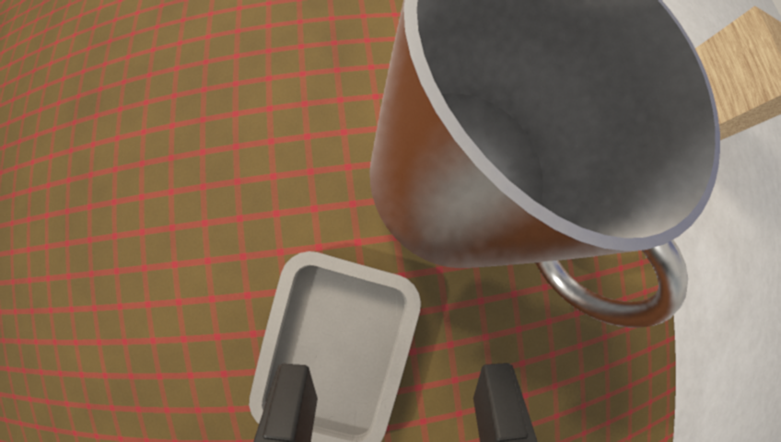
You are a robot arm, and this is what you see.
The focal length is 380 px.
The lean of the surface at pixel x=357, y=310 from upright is 90°.
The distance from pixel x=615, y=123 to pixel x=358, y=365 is 14.9 cm.
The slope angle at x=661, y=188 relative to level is 90°.
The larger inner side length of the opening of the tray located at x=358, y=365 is 7.3 cm.
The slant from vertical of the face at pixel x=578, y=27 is 0°.
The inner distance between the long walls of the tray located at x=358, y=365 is 5.1 cm.
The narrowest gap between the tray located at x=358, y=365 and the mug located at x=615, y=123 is 1.3 cm.
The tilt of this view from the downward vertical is 11°.
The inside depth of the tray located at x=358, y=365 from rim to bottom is 0.8 cm.
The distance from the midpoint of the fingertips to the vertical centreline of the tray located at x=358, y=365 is 2.1 cm.
